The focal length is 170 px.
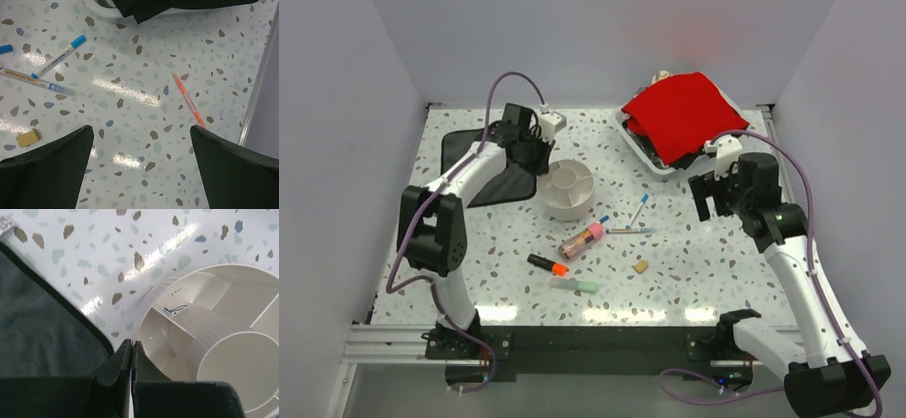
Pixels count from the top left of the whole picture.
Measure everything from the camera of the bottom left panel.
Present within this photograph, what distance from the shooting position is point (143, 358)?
98mm

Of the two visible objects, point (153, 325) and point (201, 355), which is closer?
point (201, 355)

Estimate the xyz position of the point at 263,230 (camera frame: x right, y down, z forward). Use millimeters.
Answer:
(171, -120, 238)

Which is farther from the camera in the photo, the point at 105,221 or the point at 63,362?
the point at 63,362

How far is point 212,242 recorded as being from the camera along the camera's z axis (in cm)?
23.6

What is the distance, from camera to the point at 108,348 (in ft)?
0.80

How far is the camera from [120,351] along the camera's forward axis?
0.11m

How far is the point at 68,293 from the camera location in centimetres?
23.3

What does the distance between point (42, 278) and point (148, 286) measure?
0.467 ft

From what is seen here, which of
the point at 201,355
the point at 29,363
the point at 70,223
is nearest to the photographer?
the point at 201,355

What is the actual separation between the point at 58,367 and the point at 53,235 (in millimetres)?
183

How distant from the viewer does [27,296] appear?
0.23 meters

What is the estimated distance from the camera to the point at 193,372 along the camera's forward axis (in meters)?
0.14

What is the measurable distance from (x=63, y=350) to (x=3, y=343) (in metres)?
0.08

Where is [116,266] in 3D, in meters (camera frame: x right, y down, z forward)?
(-0.035, -0.066, 0.232)

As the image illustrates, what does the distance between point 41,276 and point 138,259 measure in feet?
0.44

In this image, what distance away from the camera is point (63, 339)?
239 mm
